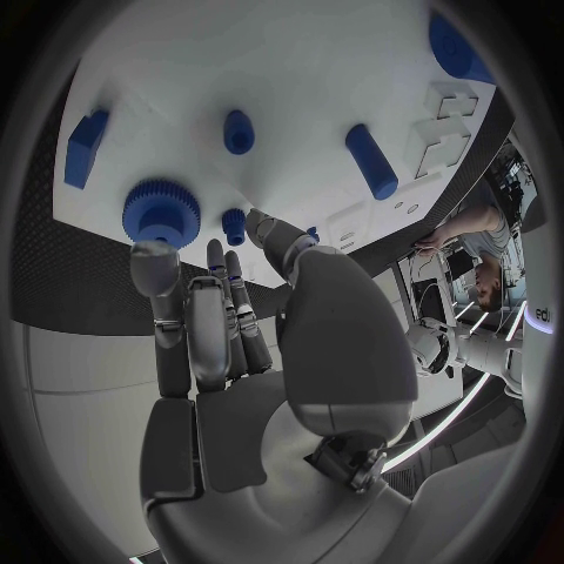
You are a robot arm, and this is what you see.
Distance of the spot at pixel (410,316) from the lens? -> 689 mm
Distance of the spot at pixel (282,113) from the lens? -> 65 mm
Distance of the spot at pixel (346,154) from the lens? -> 96 mm
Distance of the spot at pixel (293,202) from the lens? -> 140 mm
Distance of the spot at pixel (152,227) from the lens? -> 84 mm
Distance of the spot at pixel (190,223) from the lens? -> 110 mm
